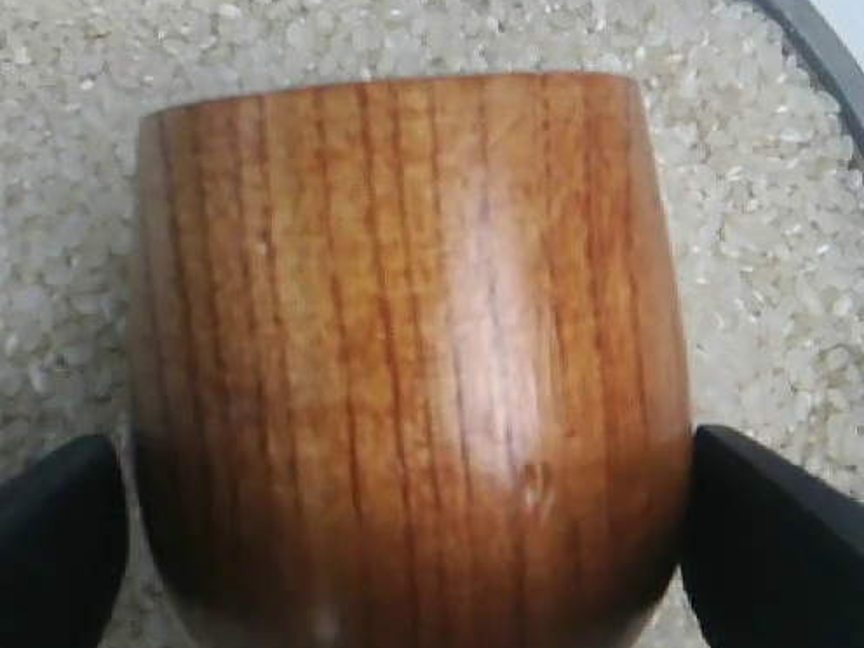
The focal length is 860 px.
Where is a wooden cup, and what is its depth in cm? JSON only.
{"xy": [406, 392], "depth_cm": 8.8}
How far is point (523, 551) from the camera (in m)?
0.091
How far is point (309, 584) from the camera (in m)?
0.092
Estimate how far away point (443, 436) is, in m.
0.088
